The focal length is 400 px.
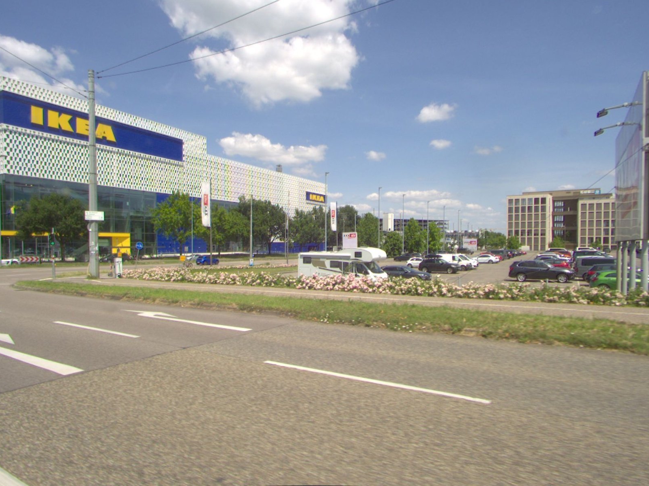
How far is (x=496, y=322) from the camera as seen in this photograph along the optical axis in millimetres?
7970

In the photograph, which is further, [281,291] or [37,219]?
[37,219]

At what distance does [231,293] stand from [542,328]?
890 centimetres

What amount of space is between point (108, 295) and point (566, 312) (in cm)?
1392

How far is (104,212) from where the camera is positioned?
76.8 ft

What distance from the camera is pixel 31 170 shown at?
7410cm

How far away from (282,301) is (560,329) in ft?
21.2

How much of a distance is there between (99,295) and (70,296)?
104cm

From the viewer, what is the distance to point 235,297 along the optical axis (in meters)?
11.7

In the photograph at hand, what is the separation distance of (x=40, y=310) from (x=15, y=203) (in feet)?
212

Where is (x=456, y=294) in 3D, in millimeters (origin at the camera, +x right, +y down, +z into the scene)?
(4254, 1599, 13004)

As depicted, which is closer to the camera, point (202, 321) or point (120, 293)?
point (202, 321)

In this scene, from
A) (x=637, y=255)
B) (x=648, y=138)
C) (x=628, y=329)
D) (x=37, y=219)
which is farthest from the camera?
(x=37, y=219)

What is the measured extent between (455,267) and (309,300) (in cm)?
3649

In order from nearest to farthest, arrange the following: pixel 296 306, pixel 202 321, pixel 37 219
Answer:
pixel 202 321
pixel 296 306
pixel 37 219

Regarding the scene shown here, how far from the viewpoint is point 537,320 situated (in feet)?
25.7

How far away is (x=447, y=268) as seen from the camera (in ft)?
147

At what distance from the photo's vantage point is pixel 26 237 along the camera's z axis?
59863 millimetres

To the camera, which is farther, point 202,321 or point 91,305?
point 91,305

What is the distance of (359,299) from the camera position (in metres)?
11.8

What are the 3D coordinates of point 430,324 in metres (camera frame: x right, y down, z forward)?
(2.14, 1.59, 8.08)

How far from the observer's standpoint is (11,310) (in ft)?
33.7

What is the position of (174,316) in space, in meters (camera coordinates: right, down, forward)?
(-3.66, 1.72, 9.55)
